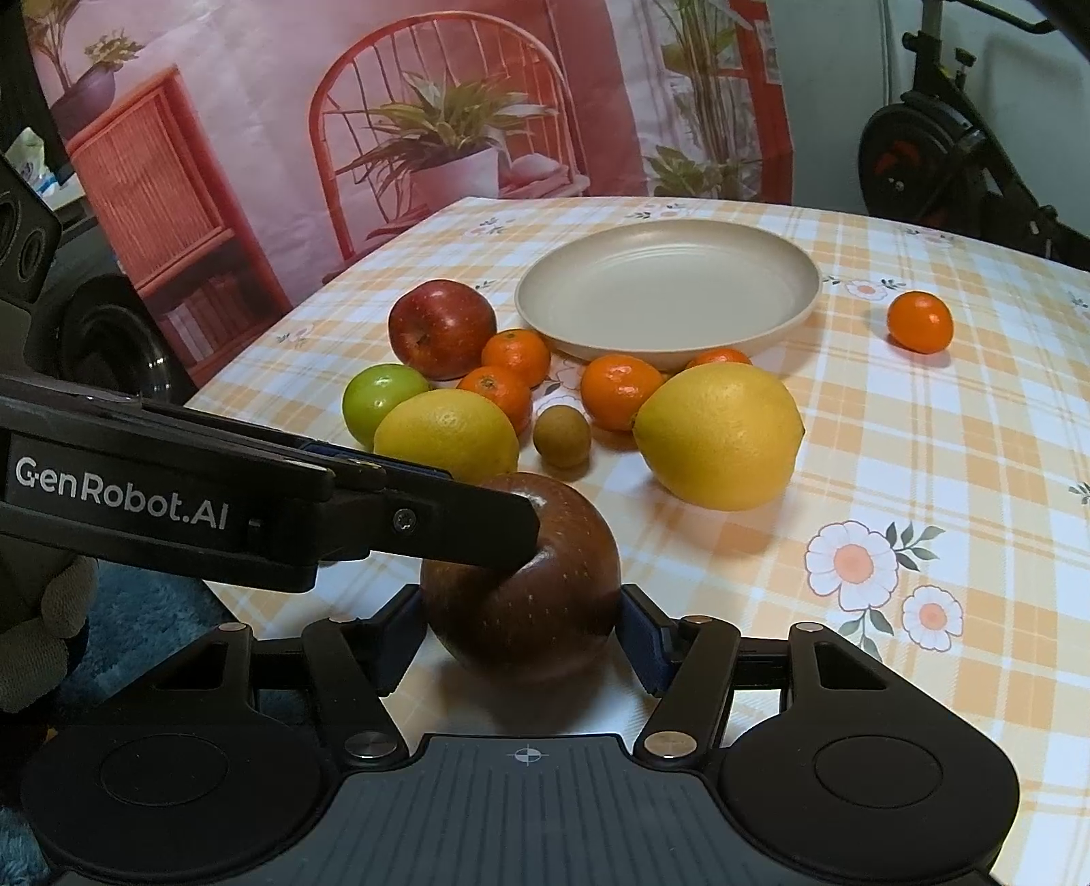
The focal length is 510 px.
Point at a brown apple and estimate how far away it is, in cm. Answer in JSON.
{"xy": [539, 623], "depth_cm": 11.9}
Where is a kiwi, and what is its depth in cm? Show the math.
Pixel: (562, 432)
Opposite edges: (562, 405), (562, 468)
Apparent size = 468 − 405 = 63 px
Real size ≈ 2.8 cm
Distance = focal length × real size ÷ apparent size = 510 × 2.8 ÷ 63 = 22.7 cm
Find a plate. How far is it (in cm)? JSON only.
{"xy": [672, 290], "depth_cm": 31.5}
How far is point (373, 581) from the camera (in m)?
0.218
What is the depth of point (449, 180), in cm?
68.1
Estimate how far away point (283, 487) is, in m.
0.066
